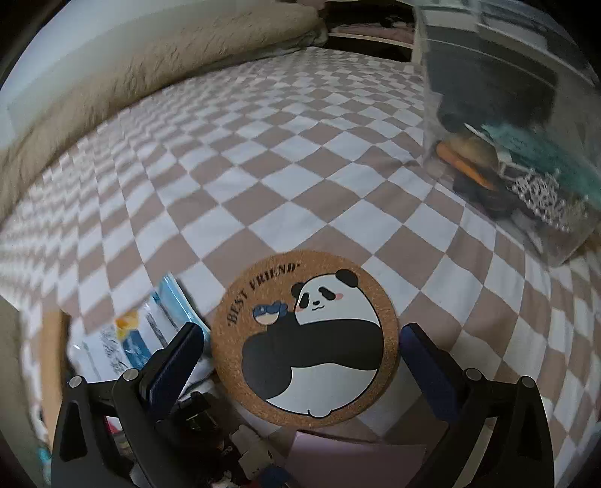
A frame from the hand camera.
(1) What's the z-distance of the white-and-blue packet at column 142, row 338 from the camera?
Solution: 10.0cm
(2) Is it more than 5cm from the camera to the panda cork coaster at column 304, row 338? (Y/N)
Solution: Y
(3) Which one is less deep in the scene, the point at column 429, row 265 or the point at column 345, row 384?
Solution: the point at column 345, row 384
(4) Depth check: which is nearer the camera, the point at column 220, row 188 or the point at column 331, row 298?
Solution: the point at column 331, row 298
(5) i need the depth for the point at column 323, row 137
Solution: 22.9cm
(6) Give the depth of the point at column 401, row 383 relative to the camera.
Solution: 9.8cm
(7) Tell me how far it is between the panda cork coaster at column 304, row 338 and the point at column 429, row 265.
Solution: 9.4cm
(8) What is the direct line distance between the white-and-blue packet at column 142, row 338 and the point at column 447, row 347?
Solution: 17.1cm
